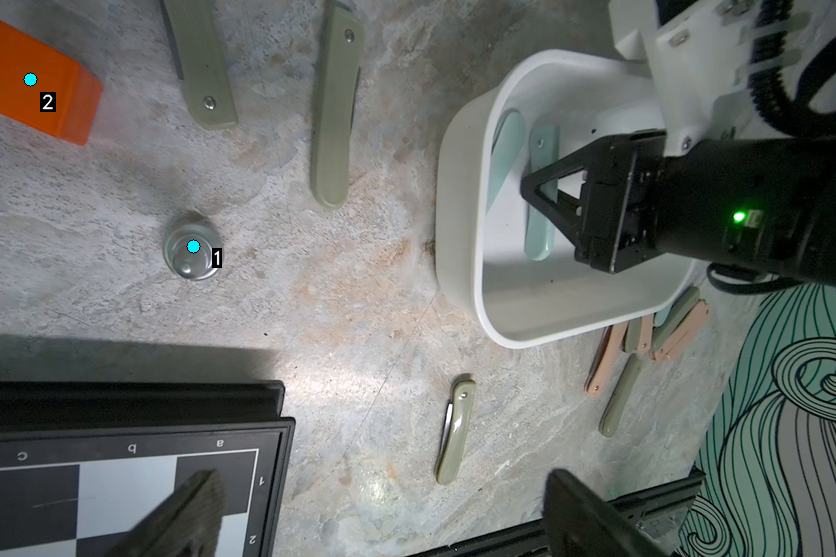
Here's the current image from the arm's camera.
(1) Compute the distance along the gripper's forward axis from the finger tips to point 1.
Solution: 0.096 metres
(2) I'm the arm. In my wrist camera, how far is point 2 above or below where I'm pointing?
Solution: up by 0.101 metres
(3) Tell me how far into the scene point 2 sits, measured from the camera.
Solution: 0.123 metres
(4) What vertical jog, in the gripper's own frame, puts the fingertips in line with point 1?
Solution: up by 0.036 metres
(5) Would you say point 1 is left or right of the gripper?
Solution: left
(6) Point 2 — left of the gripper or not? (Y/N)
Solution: Y
